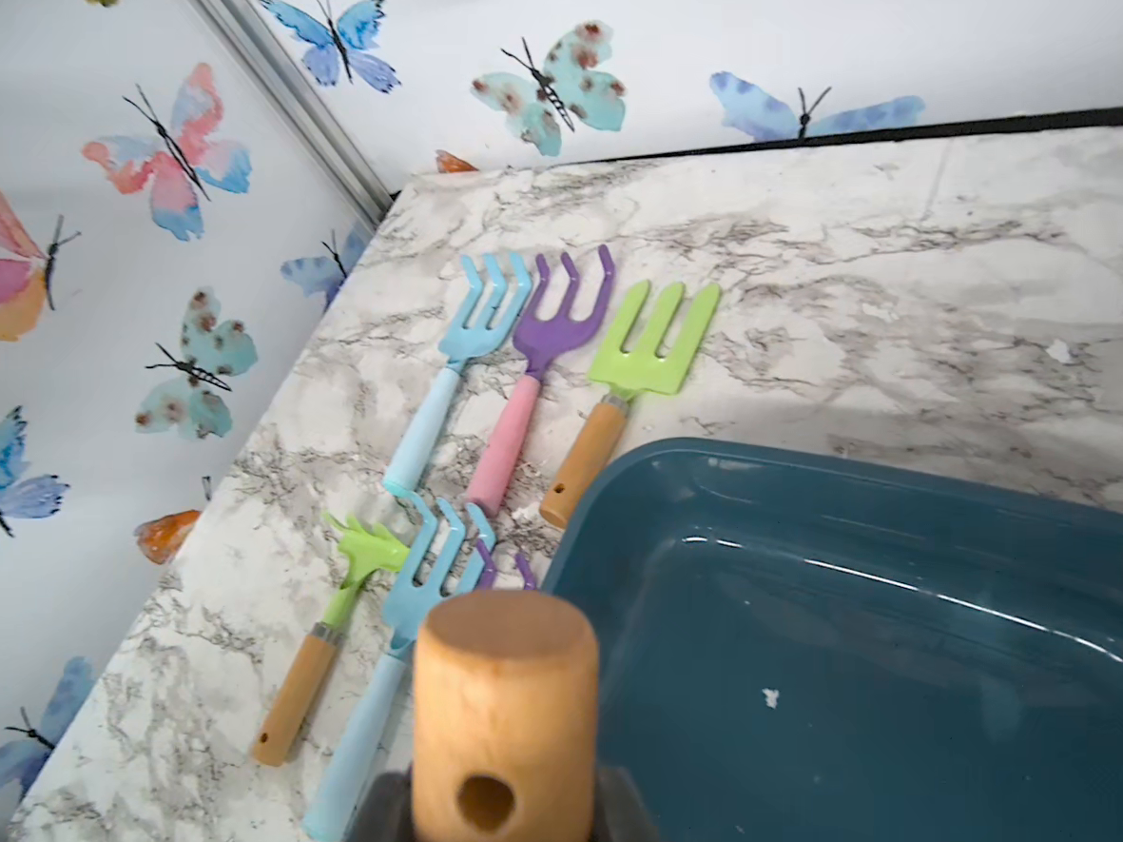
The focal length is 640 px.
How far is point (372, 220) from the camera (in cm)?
74.9
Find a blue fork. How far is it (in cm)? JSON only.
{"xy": [367, 735], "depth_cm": 39.6}
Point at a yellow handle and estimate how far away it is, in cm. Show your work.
Location: (595, 442)
Opposite edges: (550, 523), (622, 398)
Size in the image = √((622 - 550)² + (523 - 398)²) = 144 px
True size ≈ 9.0 cm
Distance from the camera = focal length × true size / size in the image = 640 × 9.0 / 144 = 40.0 cm
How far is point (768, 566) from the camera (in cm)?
32.5
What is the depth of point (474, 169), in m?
0.659
